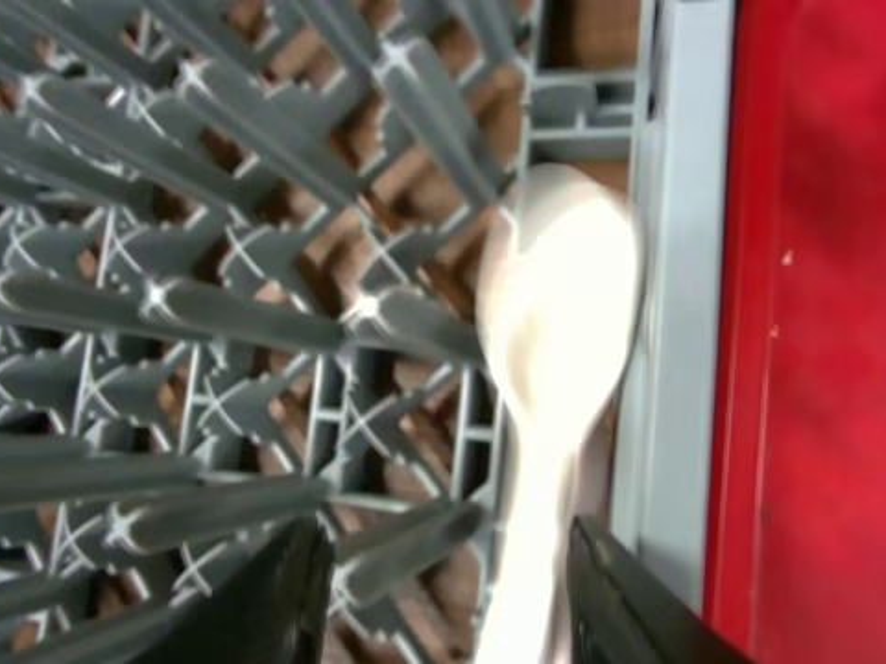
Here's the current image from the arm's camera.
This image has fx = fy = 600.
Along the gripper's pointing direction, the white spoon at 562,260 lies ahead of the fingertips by 5.0 cm.
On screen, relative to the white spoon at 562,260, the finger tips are lower.
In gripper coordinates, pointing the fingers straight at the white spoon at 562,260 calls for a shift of 2.4 cm right and 3.0 cm up.
